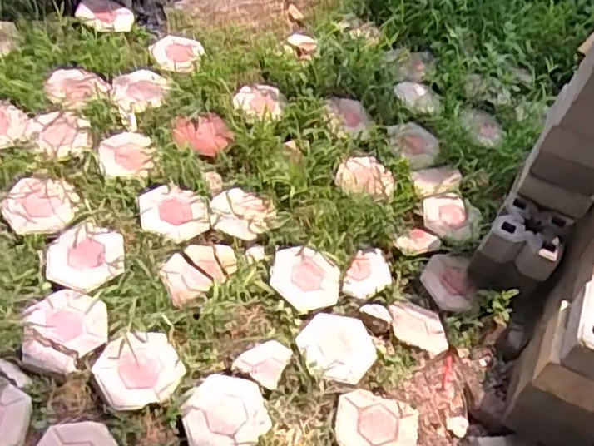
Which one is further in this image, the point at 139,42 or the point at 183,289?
the point at 139,42

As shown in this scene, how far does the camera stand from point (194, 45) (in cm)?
218.7

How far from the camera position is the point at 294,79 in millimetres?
2150

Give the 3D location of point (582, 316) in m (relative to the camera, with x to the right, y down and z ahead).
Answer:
(0.620, 0.203, 1.348)

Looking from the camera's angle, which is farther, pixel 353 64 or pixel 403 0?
pixel 403 0

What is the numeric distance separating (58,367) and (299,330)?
0.607 metres

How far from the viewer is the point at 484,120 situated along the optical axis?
2246 mm

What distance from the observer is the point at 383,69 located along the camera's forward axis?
7.195ft

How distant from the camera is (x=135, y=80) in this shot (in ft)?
6.714

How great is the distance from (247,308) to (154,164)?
524mm

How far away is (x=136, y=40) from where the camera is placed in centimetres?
215.0

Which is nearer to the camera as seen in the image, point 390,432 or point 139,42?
point 390,432

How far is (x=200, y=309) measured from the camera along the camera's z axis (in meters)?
1.646

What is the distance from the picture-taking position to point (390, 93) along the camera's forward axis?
2.169m

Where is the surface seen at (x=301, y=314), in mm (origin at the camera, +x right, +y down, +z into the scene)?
(13, 251, 1698)

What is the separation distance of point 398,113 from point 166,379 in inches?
47.09

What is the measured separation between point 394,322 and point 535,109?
3.353ft

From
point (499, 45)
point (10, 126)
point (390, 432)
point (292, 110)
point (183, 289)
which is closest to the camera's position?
point (390, 432)

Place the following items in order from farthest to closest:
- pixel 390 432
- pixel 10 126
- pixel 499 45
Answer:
1. pixel 499 45
2. pixel 10 126
3. pixel 390 432

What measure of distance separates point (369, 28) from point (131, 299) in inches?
54.33

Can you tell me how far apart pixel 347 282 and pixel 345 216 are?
0.208m

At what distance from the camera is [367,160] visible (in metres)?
2.014

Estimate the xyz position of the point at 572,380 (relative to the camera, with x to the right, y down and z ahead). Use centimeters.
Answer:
(60.1, 34.4, 135.5)
